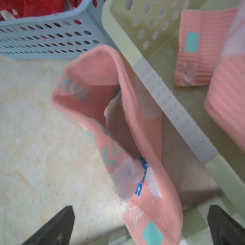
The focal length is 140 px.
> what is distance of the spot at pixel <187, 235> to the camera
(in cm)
11.7 cm
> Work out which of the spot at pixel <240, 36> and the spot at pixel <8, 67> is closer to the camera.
The spot at pixel <240, 36>
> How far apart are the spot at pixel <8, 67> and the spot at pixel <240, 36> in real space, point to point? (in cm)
42.1 cm
